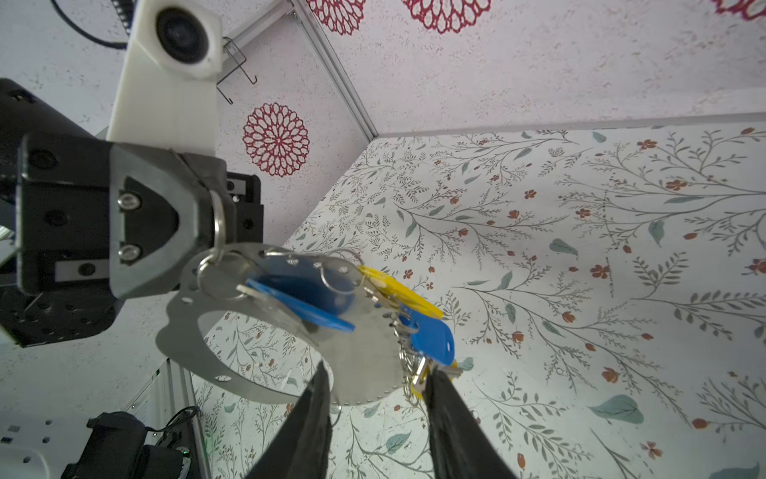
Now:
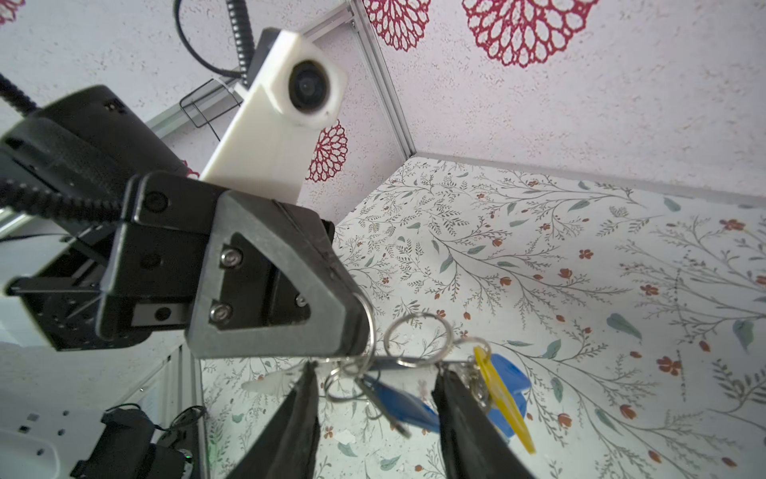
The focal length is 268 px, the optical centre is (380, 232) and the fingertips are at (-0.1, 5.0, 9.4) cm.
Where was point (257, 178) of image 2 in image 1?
[162, 138]
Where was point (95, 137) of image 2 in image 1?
[6, 127]
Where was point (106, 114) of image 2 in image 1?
[13, 104]
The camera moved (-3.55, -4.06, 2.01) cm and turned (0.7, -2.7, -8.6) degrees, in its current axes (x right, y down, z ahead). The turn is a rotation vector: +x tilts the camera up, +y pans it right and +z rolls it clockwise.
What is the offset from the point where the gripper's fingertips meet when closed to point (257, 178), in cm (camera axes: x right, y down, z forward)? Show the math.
Same point in image 1: (162, 138)
Lens distortion: small
Without the rotation = (162, 138) rotated by (-0.7, 2.7, 8.6) degrees = (199, 115)
Parallax in y = 115 − 178 = -63 px
Pixels from centre = 115 − 232 = -117 px
Depth = (focal length × move down − pixels from centre × move ahead) ÷ parallax = (268 × (-4.06) − (-117) × 2.01) ÷ (-63) = (-1088.08 − (-235.17)) ÷ (-63) = -852.91 ÷ (-63) = 13.5 cm
Right of the camera ≈ -6.3 cm
Down from the camera ≈ -2.6 cm
From the fingertips = (right, down, depth) − fingertips = (-6.3, -2.6, 13.5) − (-0.1, 5.0, 9.4) = (-6.2, -7.6, 4.1) cm
Between the fingers? no
